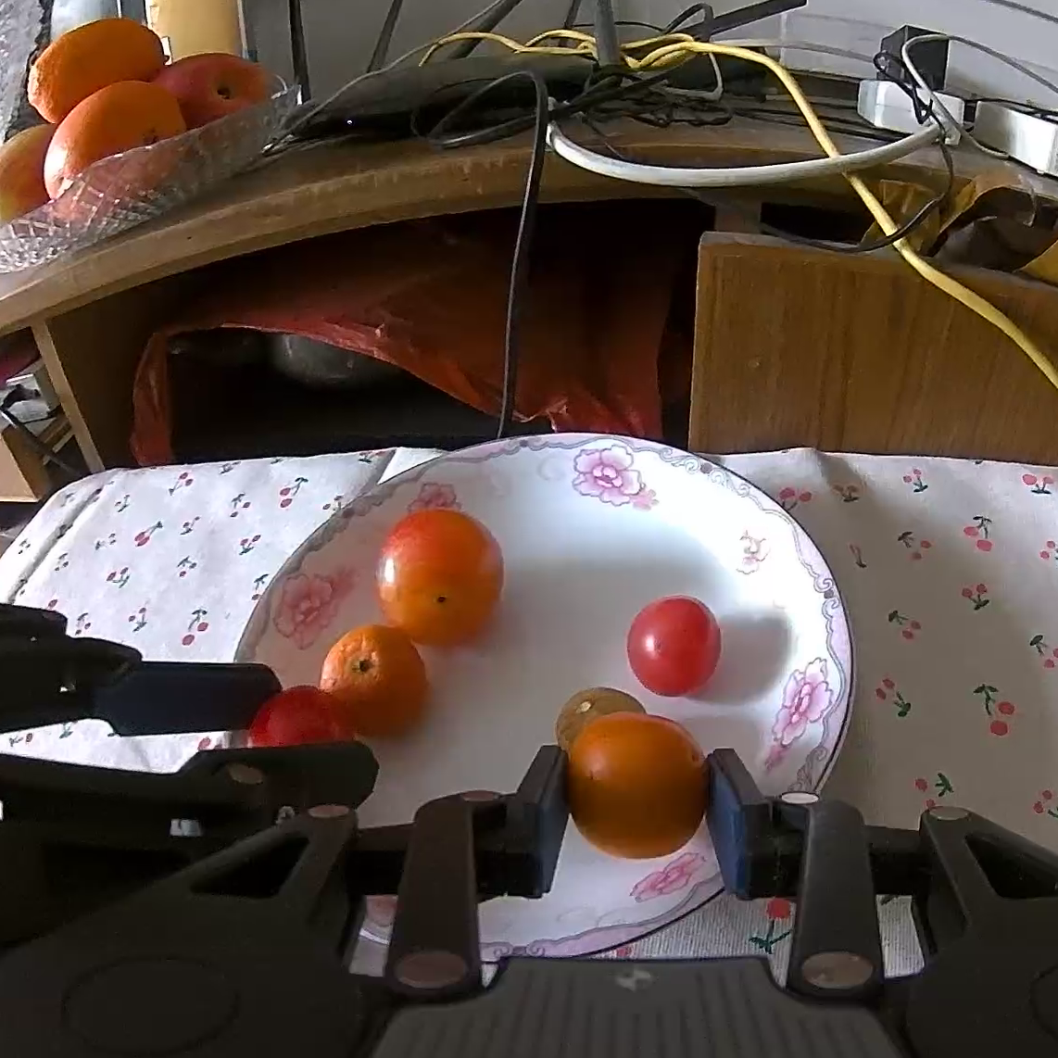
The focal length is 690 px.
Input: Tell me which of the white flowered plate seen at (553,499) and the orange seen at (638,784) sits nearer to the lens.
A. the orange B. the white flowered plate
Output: A
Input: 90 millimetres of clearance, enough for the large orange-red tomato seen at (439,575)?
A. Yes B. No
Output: A
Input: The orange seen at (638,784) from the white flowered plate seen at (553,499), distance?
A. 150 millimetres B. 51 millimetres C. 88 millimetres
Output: A
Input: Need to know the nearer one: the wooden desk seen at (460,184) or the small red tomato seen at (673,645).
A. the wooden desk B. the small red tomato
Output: B
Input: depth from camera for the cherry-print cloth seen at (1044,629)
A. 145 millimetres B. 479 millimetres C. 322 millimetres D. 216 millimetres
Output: D
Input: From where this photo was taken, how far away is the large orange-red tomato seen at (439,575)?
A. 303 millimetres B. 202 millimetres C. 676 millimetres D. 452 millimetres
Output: B
